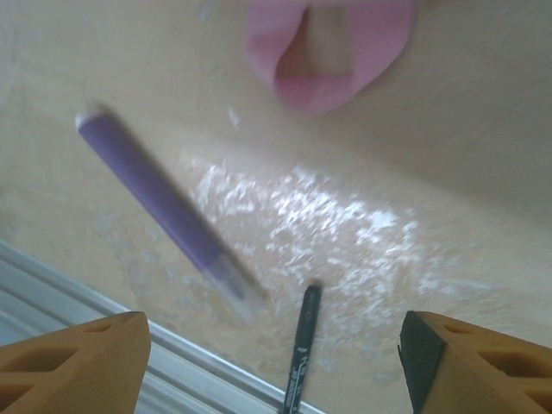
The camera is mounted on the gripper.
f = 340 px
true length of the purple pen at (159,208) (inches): 5.5
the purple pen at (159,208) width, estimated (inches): 0.8
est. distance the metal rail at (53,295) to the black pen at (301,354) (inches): 7.2
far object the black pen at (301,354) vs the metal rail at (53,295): metal rail
